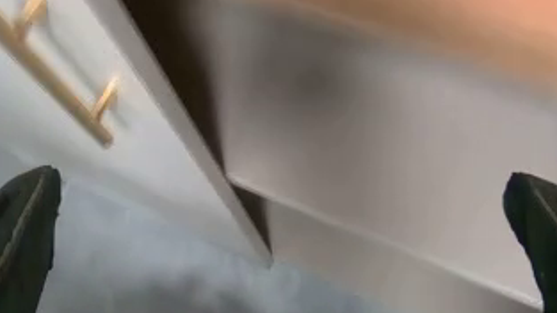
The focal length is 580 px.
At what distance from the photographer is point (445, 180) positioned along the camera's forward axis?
0.509 meters

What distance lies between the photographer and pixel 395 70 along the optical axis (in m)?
0.556

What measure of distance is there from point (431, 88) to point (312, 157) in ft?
0.409

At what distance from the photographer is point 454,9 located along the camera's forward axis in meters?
0.153

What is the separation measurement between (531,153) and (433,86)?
0.102 m

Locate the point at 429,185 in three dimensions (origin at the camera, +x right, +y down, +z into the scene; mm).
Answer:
(128, 26, 508)

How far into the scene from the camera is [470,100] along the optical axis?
53.5 cm

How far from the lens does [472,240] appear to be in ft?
1.595

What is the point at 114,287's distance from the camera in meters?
0.932

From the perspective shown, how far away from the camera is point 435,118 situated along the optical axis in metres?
0.532

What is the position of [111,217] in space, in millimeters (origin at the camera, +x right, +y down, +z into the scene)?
(-287, 104, 975)

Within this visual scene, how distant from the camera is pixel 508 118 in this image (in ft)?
1.718

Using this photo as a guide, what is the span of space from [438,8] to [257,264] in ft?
2.573

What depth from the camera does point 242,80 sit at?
0.570m

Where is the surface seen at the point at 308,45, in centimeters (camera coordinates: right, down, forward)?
(2.7, -10.6, 57.4)

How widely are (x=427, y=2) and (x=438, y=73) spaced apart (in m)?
0.413
